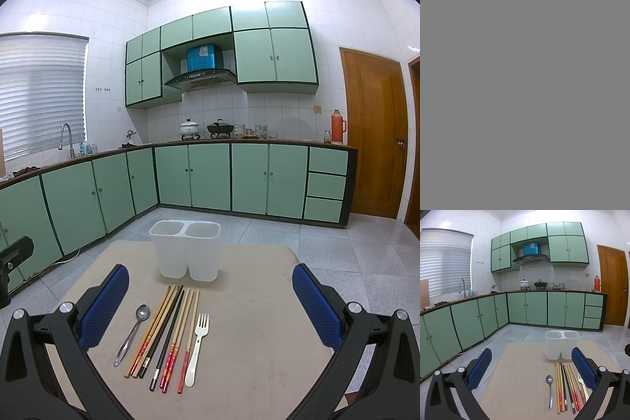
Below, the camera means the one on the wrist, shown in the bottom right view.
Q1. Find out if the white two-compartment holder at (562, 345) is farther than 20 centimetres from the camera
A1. yes

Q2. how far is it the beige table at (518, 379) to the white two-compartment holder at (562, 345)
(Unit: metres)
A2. 0.234 metres

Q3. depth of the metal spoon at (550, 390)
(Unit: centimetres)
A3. Roughly 26.1 centimetres.

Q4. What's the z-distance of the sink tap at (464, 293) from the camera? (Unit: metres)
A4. The sink tap at (464, 293) sits about 1.623 metres away.

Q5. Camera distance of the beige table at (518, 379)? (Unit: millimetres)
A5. 324 millimetres from the camera.

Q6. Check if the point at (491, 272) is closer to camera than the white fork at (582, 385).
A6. no

